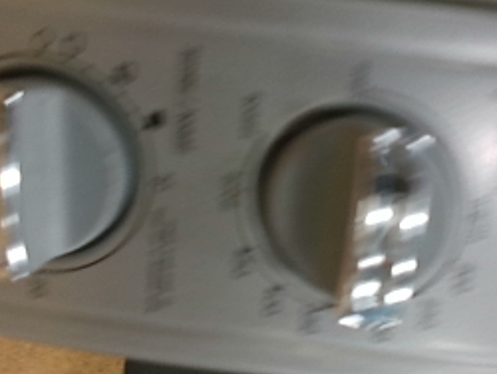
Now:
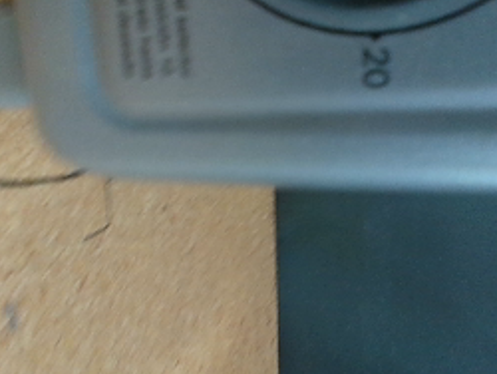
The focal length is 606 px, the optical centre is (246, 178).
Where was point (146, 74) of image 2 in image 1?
out of view
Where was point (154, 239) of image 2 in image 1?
out of view
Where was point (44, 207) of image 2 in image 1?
out of view
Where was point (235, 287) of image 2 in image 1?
hidden
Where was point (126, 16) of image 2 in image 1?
out of view
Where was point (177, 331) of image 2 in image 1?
[13, 358]
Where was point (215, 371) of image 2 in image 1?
out of view
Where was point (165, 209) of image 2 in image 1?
hidden
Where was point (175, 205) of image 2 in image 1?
hidden
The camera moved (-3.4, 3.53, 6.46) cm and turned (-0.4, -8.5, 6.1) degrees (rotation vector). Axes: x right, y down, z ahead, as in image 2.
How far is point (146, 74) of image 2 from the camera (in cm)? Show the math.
Match in image 1: out of view, so can't triangulate
Depth ≈ 7.0 cm
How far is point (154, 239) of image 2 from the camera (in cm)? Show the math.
Match in image 1: out of view, so can't triangulate
Depth ≈ 26.7 cm
